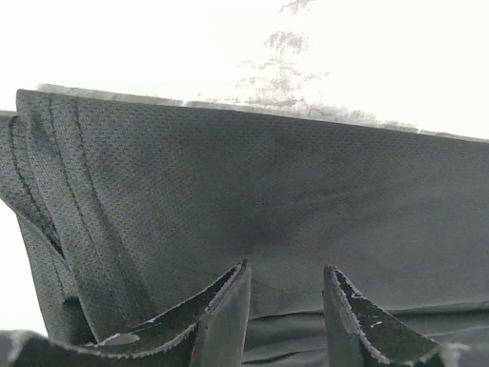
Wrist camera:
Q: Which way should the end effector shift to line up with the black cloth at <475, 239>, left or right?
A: To line up with the black cloth at <475, 239>, the gripper must shift right.
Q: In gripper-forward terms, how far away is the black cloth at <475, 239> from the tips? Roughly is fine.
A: Projected onto the approach axis, the distance from the fingertips to the black cloth at <475, 239> comes to 4 cm.
